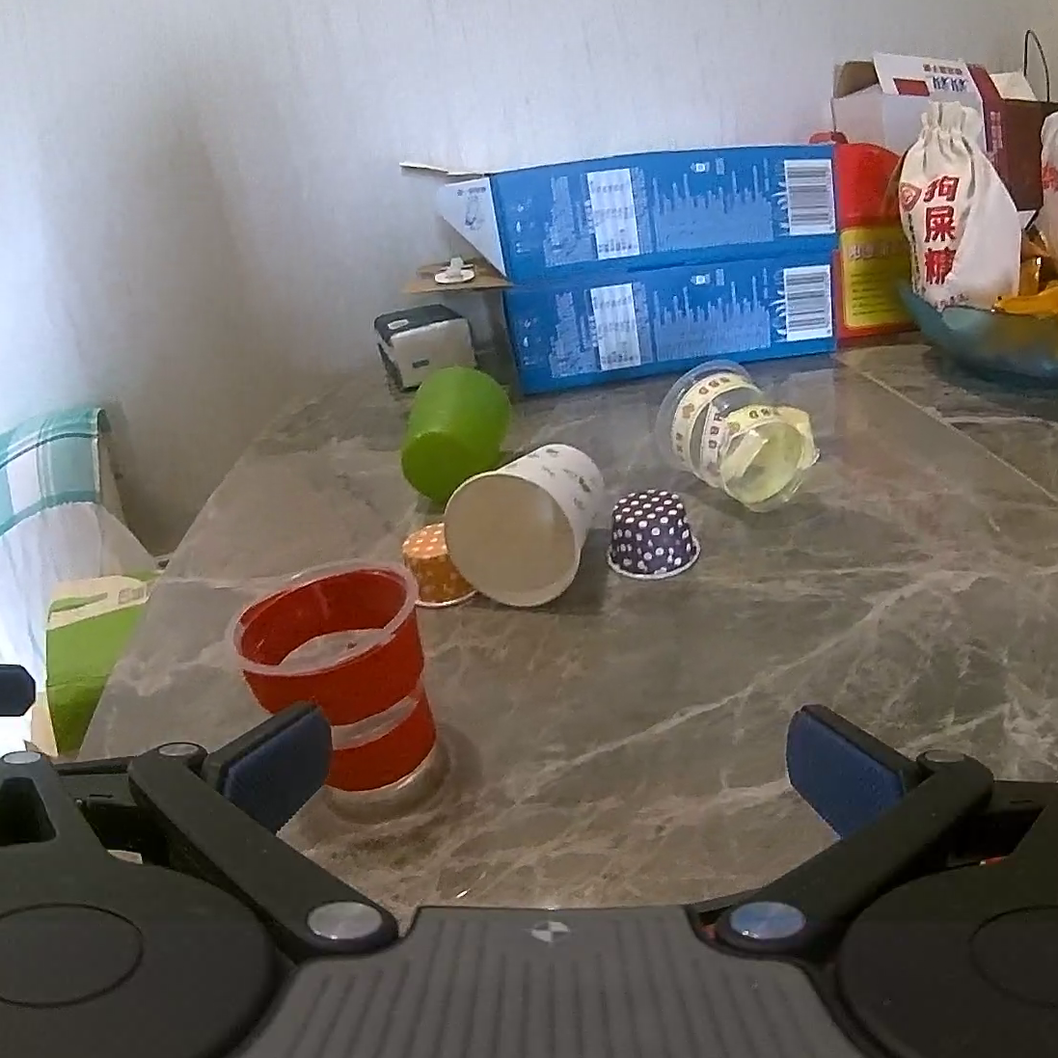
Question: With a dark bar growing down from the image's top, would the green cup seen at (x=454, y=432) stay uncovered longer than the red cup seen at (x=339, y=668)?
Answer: no

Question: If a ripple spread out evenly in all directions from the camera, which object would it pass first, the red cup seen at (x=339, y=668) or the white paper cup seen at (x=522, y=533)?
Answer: the red cup

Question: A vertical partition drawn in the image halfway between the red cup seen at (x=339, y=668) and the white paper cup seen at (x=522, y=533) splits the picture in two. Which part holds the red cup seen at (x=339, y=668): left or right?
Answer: left

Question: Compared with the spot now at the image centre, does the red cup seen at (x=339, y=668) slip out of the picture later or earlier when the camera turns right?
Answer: earlier

